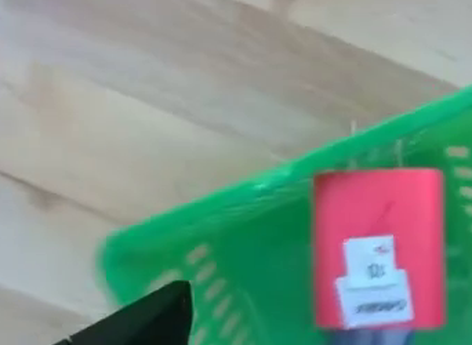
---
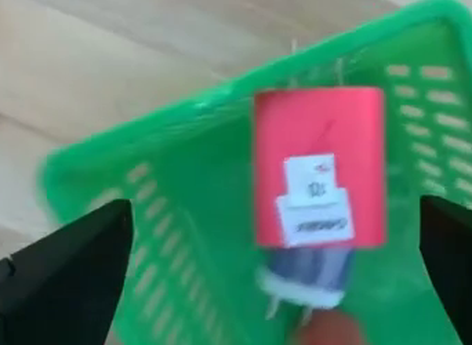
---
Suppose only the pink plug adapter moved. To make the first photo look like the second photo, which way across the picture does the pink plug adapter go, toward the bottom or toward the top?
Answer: toward the top
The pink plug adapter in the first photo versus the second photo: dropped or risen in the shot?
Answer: dropped
